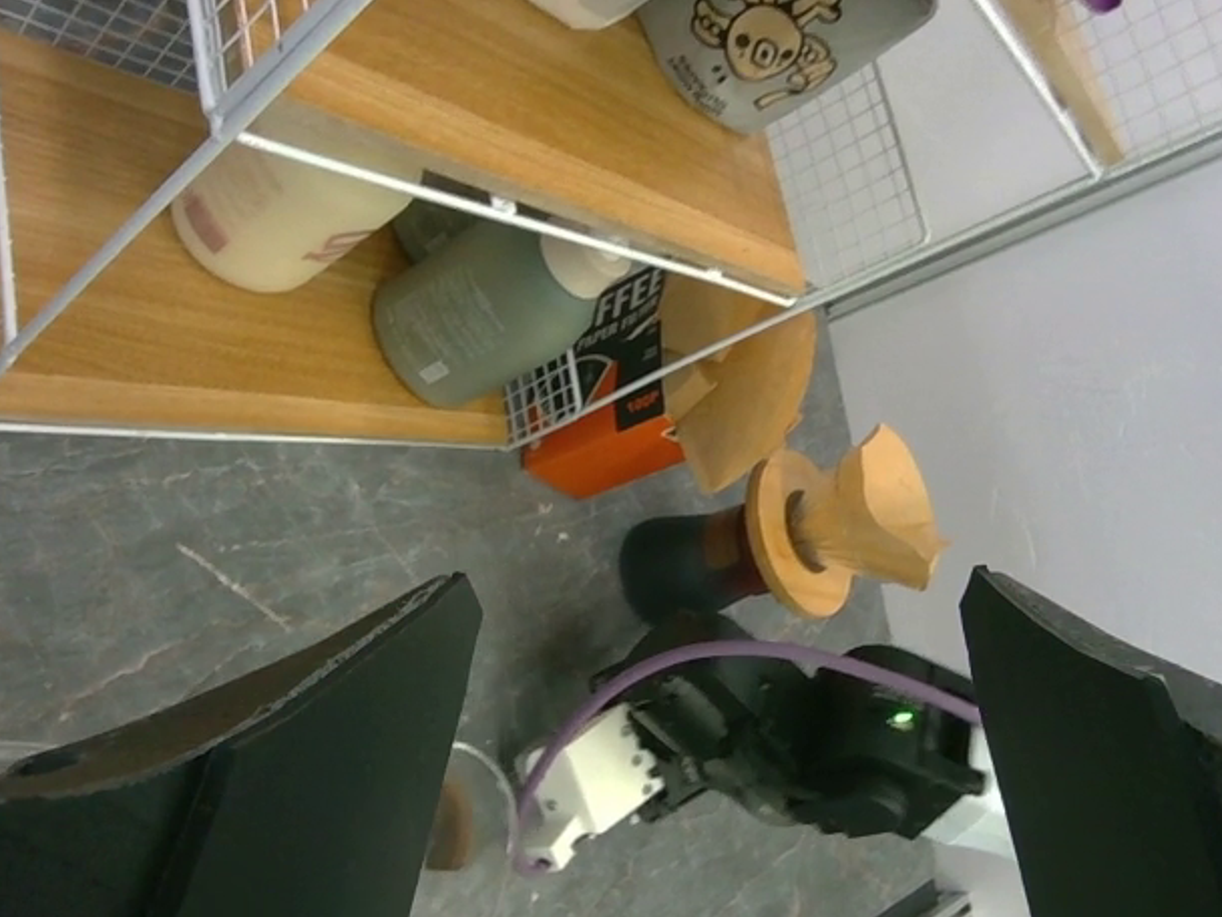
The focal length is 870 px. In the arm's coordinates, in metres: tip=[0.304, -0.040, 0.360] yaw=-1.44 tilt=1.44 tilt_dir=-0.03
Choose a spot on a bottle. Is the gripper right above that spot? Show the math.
Bottle: pixel (485, 312)
Where the gripper would land: (47, 789)
Gap right in the image ≈ 0.099 m
Gap up in the image ≈ 0.249 m
Image right, in the arm's axes = (cos(yaw), sin(yaw)) = (cos(-1.44), sin(-1.44)) = (0.130, -0.991)
Image up, in the arm's axes = (-sin(yaw), cos(yaw)) = (0.991, 0.130)
Move = gap right × image right + gap up × image up = 0.099 × (0.130, -0.991) + 0.249 × (0.991, 0.130) = (0.260, -0.066) m
Goal = tip + move = (0.304, -0.040) + (0.260, -0.066) = (0.564, -0.106) m
Distance to move = √(0.260² + (-0.066)²) = 0.268 m
Lined up (within 0.02 m)? 0.268 ≥ 0.02, so no
